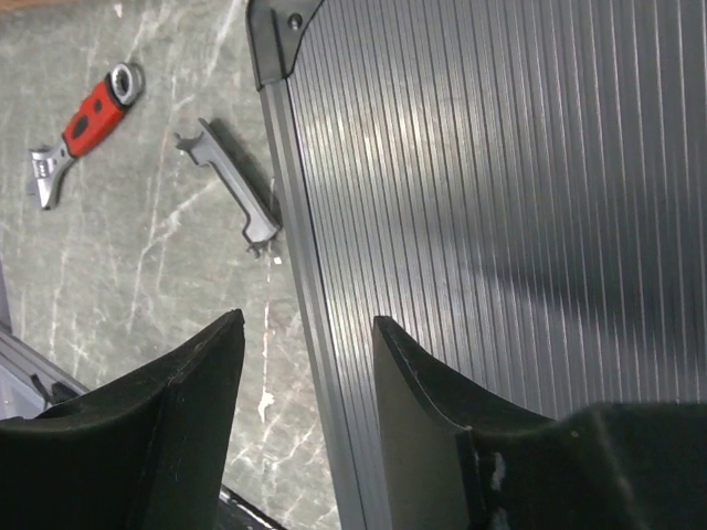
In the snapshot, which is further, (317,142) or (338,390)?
(338,390)

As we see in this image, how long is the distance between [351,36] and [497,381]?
0.455 feet

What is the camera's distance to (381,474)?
21.5cm

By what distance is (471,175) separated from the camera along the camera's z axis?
0.168 metres

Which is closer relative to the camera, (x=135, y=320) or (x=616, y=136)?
(x=616, y=136)

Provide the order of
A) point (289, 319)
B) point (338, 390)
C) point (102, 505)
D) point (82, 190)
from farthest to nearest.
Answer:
point (82, 190) → point (289, 319) → point (338, 390) → point (102, 505)

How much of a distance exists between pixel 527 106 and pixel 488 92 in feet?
0.044

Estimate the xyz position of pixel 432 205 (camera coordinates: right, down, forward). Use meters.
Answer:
(0.029, -0.022, 0.178)

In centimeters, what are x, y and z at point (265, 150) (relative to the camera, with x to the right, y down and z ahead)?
(-6.4, -8.3, 34.4)

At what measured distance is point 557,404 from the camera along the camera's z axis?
6.67 inches

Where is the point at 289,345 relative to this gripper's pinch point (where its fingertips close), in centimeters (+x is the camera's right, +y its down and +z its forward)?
(-3.6, 4.5, 22.9)

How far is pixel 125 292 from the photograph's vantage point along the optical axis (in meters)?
0.490

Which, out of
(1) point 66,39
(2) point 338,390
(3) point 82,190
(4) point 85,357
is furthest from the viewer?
(4) point 85,357

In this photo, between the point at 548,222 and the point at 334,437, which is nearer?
the point at 548,222

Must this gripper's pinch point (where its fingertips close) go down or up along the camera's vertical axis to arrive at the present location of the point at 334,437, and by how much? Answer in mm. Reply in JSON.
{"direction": "down", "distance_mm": 65}

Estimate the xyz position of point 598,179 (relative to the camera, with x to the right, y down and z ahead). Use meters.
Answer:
(0.073, -0.026, 0.148)

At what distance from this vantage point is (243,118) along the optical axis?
0.348 metres

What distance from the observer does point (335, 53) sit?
0.183 m

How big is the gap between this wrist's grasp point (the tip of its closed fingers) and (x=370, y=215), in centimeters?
6.2

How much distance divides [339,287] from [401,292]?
0.097ft

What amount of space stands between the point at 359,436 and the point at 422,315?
6.9 cm

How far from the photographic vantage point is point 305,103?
195 mm

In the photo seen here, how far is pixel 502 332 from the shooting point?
0.174m

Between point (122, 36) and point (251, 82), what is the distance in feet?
0.511

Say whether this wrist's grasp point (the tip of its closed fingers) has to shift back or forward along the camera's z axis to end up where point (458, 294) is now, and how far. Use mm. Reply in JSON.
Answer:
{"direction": "forward", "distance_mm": 31}

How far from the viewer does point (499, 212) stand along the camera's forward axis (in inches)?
6.51
